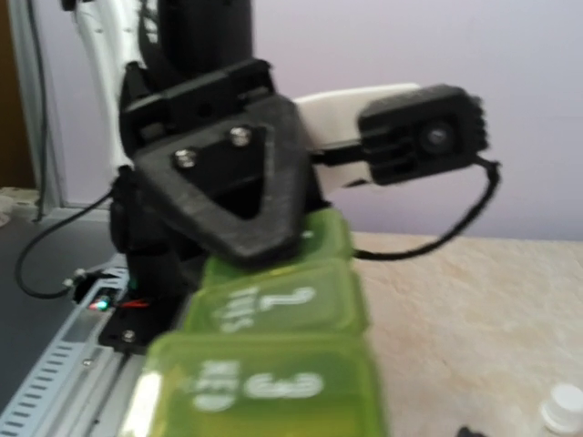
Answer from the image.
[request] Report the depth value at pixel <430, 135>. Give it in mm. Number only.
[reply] 185
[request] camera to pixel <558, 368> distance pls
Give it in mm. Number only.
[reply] 405
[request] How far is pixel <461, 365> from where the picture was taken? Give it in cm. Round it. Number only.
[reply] 42
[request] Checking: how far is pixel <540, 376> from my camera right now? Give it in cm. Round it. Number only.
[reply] 40
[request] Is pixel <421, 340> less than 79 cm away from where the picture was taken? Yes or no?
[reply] yes
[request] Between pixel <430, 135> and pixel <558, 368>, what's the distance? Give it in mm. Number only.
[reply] 353
